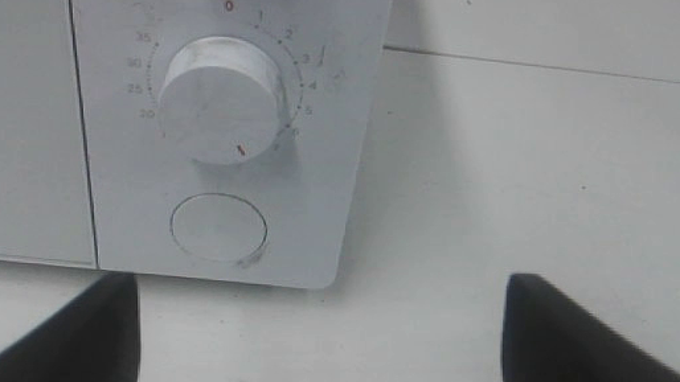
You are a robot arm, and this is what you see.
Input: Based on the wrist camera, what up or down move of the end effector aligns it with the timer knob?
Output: 0.016 m up.
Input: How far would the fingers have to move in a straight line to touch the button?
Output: 0.132 m.
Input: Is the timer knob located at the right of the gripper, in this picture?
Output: No.
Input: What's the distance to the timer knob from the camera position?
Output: 0.193 m.
